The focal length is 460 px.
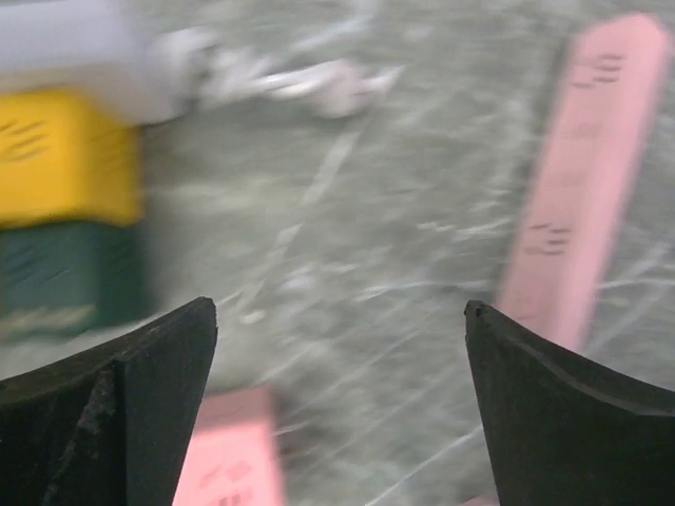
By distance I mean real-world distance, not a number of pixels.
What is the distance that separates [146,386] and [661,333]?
12.09 inches

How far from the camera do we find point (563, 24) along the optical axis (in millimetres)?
273

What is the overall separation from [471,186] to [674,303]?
0.150 metres

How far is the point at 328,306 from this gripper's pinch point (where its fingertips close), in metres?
0.135

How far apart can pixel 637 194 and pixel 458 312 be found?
135 mm

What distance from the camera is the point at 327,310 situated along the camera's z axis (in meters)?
0.284

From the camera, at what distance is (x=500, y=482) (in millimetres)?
111

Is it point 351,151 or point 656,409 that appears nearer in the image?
point 656,409

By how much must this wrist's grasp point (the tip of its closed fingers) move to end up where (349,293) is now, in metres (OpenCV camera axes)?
(0.007, 0.007, 0.134)

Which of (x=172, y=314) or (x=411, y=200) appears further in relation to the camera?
(x=411, y=200)

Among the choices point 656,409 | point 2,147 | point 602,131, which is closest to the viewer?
point 656,409

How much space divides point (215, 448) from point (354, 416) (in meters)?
0.093

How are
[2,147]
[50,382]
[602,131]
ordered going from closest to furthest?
[50,382], [2,147], [602,131]

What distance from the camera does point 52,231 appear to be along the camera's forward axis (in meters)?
0.227

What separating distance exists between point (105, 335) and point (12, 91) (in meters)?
0.143

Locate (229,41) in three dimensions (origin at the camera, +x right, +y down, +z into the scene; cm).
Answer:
(-6.5, -12.8, 27.8)

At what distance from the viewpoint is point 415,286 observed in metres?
0.282

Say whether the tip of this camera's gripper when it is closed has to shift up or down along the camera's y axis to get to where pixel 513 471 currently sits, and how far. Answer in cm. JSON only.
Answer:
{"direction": "down", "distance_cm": 3.1}

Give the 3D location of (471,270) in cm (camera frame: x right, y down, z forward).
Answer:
(8.4, 1.1, 28.1)

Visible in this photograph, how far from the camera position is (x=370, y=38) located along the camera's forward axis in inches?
10.86

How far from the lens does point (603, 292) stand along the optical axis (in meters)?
0.280

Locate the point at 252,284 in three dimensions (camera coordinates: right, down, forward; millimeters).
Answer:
(-52, 19, 284)

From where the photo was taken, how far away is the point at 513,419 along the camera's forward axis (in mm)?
102

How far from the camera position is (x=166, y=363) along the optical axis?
0.366 ft

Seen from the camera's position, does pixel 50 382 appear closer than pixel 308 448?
Yes

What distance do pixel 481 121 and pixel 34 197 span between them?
9.58 inches

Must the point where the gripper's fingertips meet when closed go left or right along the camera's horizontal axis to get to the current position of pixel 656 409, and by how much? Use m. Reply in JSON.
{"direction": "right", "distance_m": 0.043}
